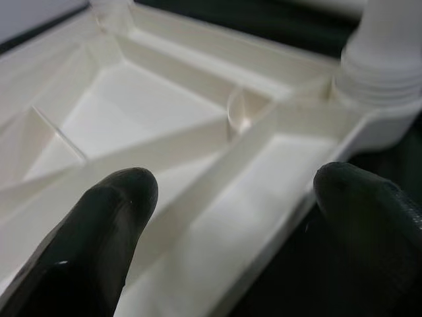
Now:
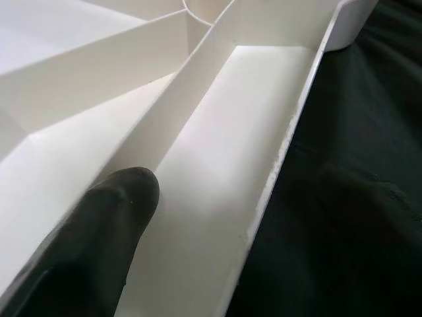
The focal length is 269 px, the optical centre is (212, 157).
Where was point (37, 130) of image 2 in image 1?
hidden
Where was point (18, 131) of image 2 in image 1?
hidden
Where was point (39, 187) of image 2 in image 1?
hidden
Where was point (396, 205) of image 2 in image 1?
on the gripper
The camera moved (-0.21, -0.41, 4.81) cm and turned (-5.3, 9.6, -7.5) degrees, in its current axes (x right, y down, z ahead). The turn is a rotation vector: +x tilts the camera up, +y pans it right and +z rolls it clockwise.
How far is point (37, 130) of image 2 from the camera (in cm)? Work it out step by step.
Same point in image 1: hidden, so can't triangulate
Estimated depth: about 15.4 cm
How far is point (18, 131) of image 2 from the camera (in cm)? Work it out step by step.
Same point in image 1: hidden, so can't triangulate
Estimated depth: about 14.6 cm
